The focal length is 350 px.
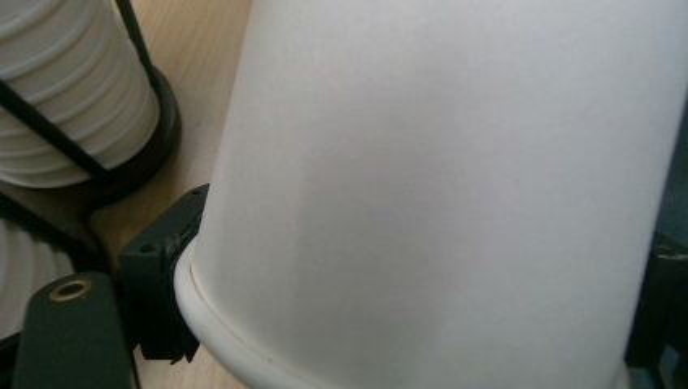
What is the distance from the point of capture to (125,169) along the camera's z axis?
182 millimetres

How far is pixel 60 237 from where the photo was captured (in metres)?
0.151

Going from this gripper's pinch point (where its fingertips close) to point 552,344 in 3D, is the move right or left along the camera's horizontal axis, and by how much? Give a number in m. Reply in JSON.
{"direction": "right", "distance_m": 0.024}

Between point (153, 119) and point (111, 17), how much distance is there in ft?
0.179

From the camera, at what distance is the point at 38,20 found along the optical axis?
0.372 feet

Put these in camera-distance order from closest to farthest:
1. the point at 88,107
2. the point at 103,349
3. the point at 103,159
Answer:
the point at 103,349
the point at 88,107
the point at 103,159

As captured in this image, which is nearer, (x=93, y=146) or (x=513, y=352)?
(x=513, y=352)

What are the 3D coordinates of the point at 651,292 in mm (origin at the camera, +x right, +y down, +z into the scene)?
(55, 18, 63)

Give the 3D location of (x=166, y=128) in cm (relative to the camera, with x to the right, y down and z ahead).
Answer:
(-10.0, -3.7, 19.7)

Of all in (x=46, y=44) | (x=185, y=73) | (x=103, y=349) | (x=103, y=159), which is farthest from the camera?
(x=185, y=73)

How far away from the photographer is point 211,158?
0.205m

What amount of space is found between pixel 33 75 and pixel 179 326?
11.1 centimetres

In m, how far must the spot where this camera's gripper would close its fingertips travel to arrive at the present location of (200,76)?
0.176

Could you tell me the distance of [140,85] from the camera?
6.86 inches

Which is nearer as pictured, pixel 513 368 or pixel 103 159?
pixel 513 368

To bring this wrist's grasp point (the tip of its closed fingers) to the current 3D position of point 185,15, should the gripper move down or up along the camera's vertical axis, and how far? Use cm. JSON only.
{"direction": "up", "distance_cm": 13.5}

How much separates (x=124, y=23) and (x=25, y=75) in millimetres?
63

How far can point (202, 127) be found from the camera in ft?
0.698

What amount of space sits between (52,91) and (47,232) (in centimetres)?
5.7

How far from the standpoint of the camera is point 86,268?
0.161 metres

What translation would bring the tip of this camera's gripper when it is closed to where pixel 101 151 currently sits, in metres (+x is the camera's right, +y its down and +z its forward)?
(-0.124, -0.028, 0.052)

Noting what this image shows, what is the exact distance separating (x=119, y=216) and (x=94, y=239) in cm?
1.6

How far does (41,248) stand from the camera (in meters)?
0.139

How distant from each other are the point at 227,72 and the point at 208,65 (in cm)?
1.4

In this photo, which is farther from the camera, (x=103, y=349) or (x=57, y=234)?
(x=57, y=234)

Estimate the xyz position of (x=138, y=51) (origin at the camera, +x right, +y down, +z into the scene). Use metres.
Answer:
(-0.105, -0.074, 0.179)

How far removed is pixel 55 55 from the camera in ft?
0.406
